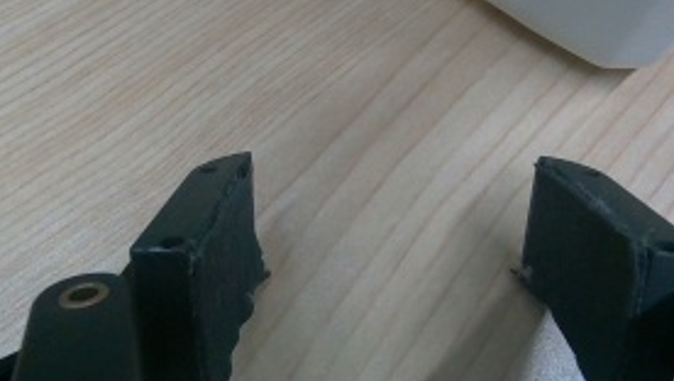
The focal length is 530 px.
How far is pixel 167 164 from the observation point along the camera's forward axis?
0.118 meters

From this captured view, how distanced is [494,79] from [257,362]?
8.5 cm

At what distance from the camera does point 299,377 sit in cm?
9.8

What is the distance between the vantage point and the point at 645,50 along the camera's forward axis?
113 millimetres

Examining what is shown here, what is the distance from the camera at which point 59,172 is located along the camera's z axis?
11.7 centimetres

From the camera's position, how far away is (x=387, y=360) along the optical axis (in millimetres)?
99

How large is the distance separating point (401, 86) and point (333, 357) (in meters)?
0.065

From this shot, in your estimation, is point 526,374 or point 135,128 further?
point 135,128

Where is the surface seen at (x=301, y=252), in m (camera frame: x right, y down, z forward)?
(-0.007, 0.013, 0.108)

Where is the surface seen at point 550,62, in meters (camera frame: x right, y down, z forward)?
(0.053, -0.032, 0.131)

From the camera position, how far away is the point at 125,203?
0.372ft

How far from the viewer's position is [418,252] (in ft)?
0.355

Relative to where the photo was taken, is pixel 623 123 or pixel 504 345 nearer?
pixel 504 345

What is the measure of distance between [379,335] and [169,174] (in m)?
0.057

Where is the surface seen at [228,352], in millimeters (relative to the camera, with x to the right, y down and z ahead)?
(-16, 23, 77)

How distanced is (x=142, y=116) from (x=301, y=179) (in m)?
0.041

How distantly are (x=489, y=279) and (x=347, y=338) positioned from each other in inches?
1.20

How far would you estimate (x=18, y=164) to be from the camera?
0.118 m

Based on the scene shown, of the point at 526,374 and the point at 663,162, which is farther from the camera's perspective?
the point at 663,162

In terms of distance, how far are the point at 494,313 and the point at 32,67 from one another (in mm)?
122

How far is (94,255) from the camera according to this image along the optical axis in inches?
4.27
